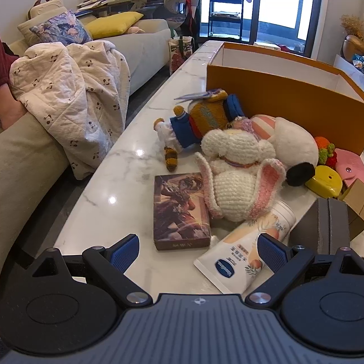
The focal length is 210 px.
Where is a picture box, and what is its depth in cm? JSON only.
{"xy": [180, 207], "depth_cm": 22.2}
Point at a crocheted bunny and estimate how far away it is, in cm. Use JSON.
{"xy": [234, 179], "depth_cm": 21.5}
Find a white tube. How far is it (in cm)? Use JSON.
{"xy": [243, 252], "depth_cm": 19.9}
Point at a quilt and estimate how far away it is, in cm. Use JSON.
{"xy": [69, 93], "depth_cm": 56.4}
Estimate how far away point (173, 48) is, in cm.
133.0
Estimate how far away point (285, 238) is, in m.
0.222
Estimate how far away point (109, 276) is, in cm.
6.8
